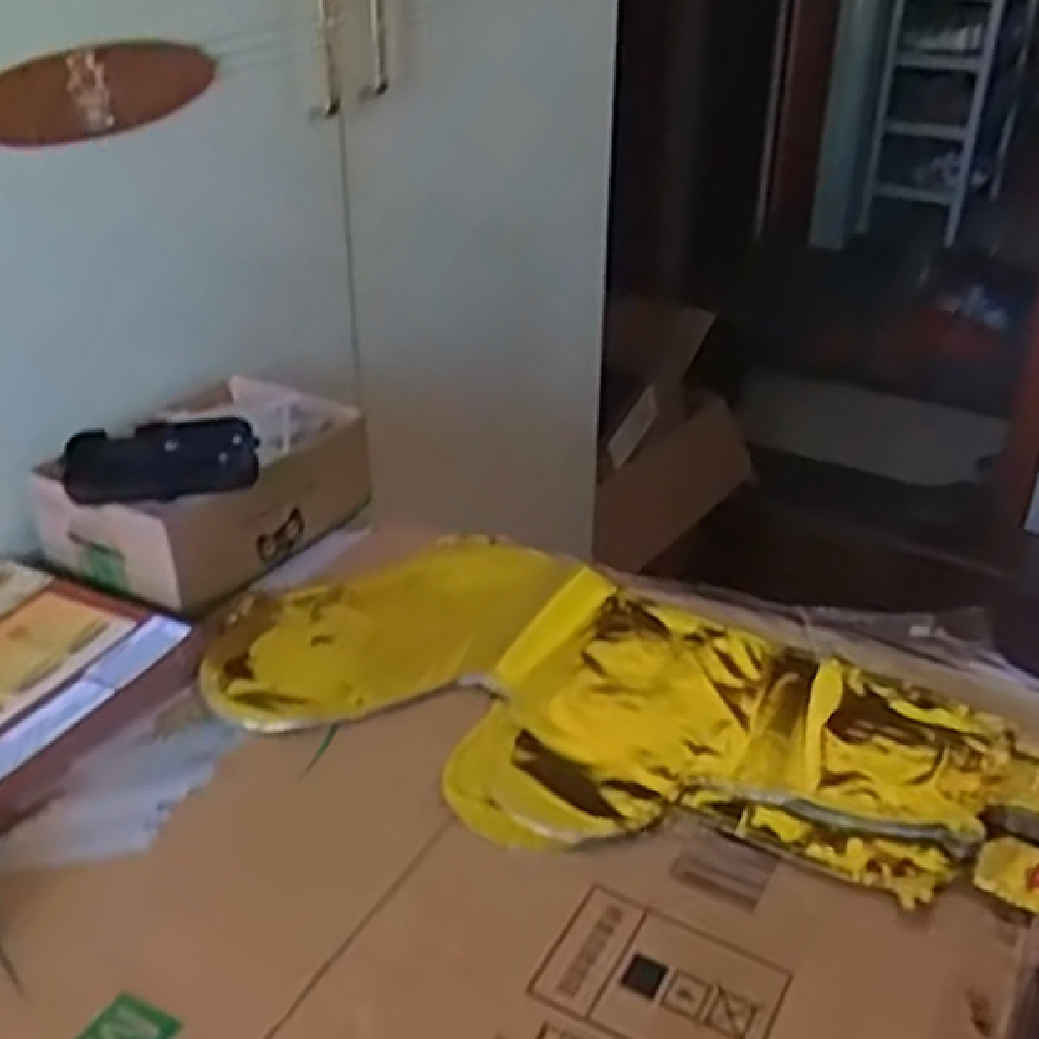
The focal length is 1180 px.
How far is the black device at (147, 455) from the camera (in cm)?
68.7
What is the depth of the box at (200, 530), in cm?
76.8
